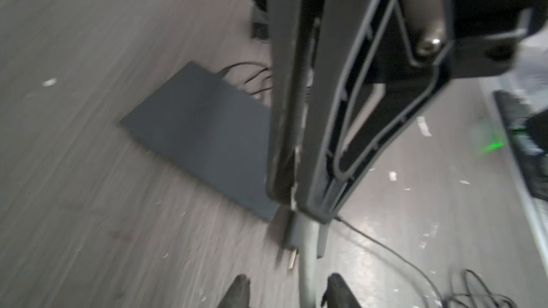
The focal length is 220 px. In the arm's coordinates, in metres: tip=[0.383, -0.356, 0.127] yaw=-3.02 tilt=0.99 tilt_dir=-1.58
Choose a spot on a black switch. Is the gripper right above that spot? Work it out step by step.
Black switch: pixel (199, 127)
Going straight down, the gripper lands at: (259, 292)
Gap right in the picture ≈ -0.069 m
Gap up in the picture ≈ 0.131 m
Picture right, in the arm's axes = (cos(yaw), sin(yaw)) = (cos(-3.02), sin(-3.02)) = (-0.993, -0.121)
Picture up, in the arm's axes = (-sin(yaw), cos(yaw)) = (0.121, -0.993)
Move = gap right × picture right + gap up × picture up = -0.069 × (-0.993, -0.121) + 0.131 × (0.121, -0.993) = (0.084, -0.122) m
Goal = tip + move = (0.383, -0.356) + (0.084, -0.122) = (0.467, -0.478) m
Distance to move = √(0.084² + (-0.122)²) = 0.148 m
Lined up (within 0.02 m)? 0.148 ≥ 0.02, so no
